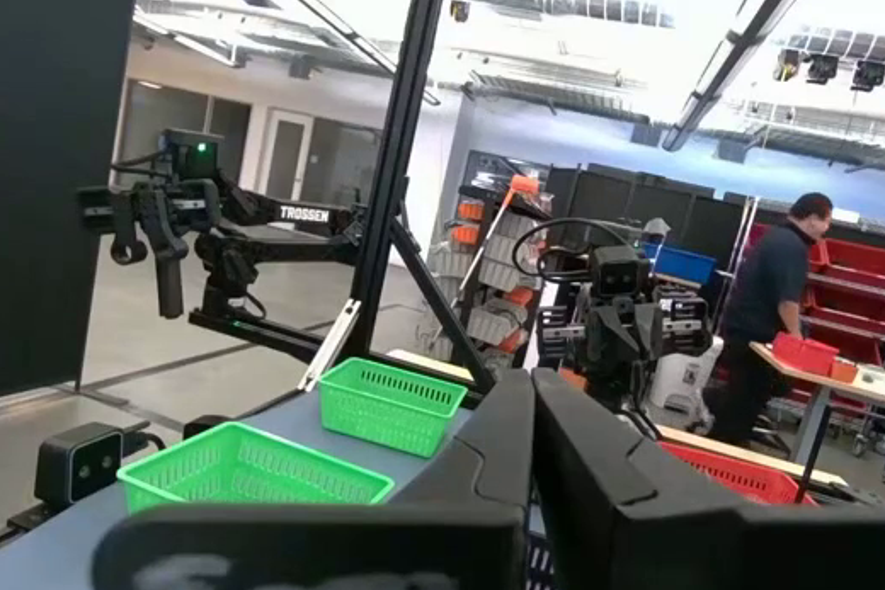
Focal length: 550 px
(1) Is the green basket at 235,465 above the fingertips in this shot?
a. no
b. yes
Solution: a
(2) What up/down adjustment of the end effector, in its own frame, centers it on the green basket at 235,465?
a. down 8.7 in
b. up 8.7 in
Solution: a
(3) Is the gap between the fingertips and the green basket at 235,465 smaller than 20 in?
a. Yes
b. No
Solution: a
